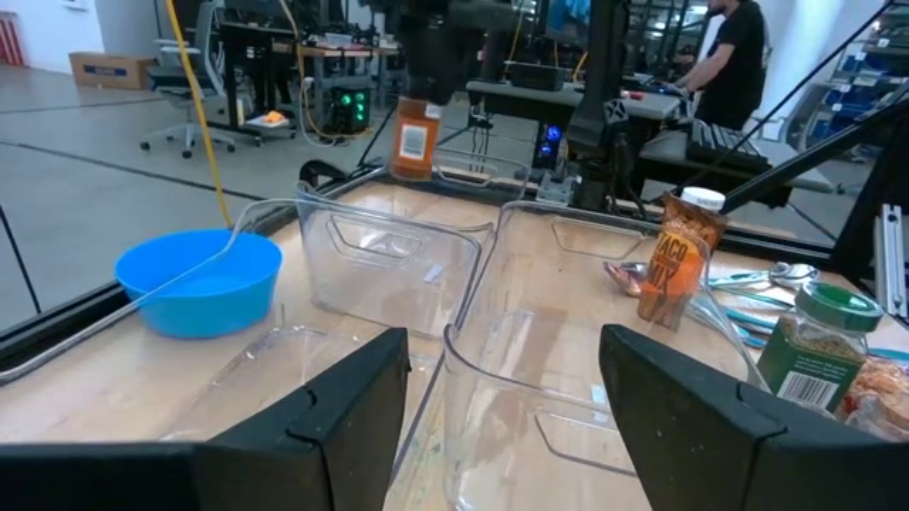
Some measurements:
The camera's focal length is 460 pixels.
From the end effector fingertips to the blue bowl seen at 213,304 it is 12 inches.
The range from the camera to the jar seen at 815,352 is 12 inches.
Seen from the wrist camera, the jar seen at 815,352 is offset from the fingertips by 9 inches to the right.
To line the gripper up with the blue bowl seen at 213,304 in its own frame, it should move 8 inches to the left and 4 inches down.
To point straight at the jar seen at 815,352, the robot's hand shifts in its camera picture down.
